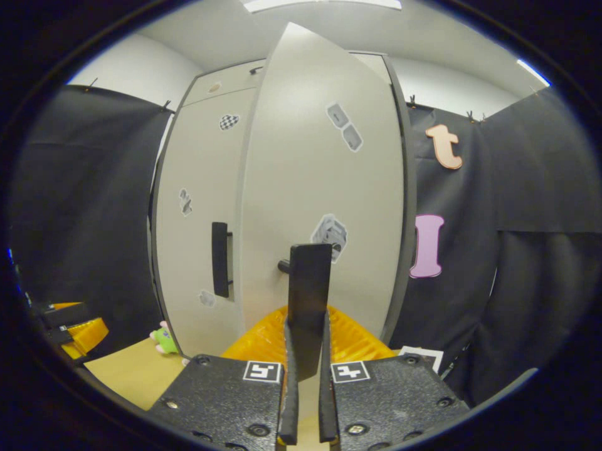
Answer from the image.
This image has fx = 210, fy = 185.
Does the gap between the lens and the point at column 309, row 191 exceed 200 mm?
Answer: no
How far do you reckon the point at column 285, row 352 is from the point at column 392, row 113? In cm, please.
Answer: about 20.5 cm
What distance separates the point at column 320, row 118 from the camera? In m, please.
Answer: about 0.144 m
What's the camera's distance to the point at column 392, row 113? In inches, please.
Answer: about 5.5 in
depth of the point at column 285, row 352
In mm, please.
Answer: about 78 mm
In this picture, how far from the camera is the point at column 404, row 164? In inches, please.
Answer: about 5.7 in
